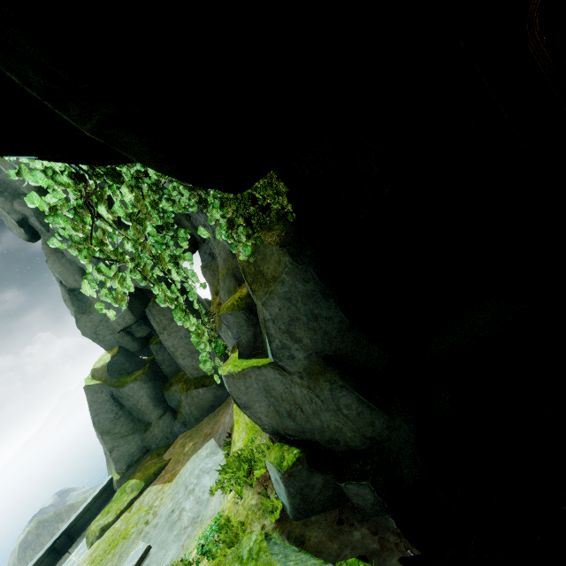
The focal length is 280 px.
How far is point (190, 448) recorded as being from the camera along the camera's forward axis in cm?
1288

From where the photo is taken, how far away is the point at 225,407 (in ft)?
46.3

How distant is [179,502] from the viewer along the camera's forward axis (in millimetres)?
9758

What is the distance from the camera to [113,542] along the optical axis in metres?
10.4

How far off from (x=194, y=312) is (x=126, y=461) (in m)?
8.59

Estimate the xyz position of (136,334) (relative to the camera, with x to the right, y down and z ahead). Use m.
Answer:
(-9.06, 3.20, 17.52)

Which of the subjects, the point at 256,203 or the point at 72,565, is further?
the point at 72,565

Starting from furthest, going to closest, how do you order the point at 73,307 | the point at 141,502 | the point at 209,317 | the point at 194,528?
1. the point at 73,307
2. the point at 141,502
3. the point at 209,317
4. the point at 194,528

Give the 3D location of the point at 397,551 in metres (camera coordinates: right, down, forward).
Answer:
(1.69, 3.97, 4.19)

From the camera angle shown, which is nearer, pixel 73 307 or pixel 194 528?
pixel 194 528

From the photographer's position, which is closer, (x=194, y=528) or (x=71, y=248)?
(x=71, y=248)

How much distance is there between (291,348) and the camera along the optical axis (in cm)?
505

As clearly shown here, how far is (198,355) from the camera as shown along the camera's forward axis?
51.9 feet

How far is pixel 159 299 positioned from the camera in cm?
337

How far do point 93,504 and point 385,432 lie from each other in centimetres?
1877

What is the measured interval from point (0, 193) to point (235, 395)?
18.6 metres

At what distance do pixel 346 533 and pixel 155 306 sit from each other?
14498 millimetres

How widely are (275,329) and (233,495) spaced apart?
4364 mm

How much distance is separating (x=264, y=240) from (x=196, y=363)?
12.7 metres

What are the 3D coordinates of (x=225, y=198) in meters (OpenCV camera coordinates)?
(-0.97, -1.44, 4.84)

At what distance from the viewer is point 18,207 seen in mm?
15258

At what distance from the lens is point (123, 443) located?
1547 cm

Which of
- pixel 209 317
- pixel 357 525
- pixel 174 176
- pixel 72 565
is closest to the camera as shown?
pixel 174 176
